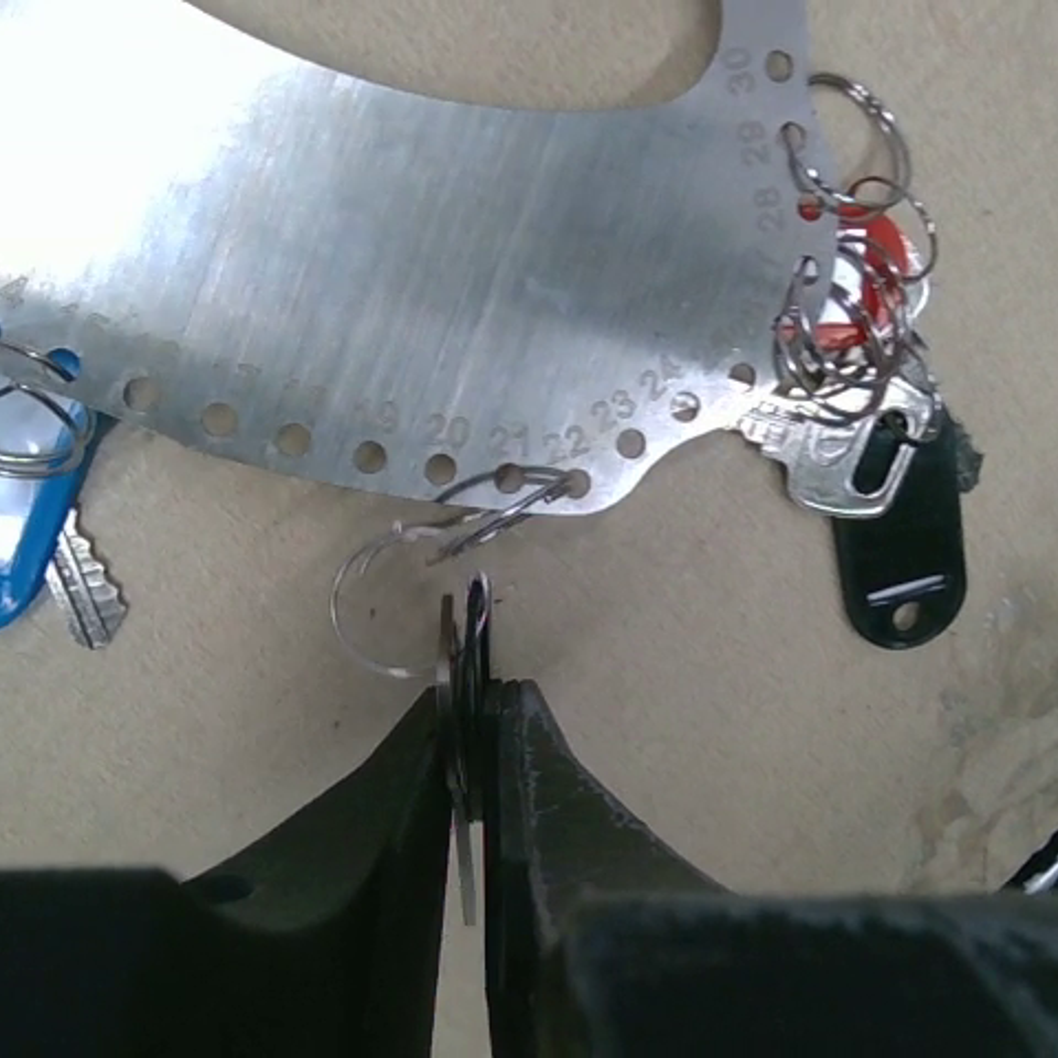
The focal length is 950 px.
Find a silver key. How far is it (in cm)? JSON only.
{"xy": [89, 596], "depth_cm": 13.8}
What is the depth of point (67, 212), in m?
0.114
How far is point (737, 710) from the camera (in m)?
0.171
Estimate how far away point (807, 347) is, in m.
0.145
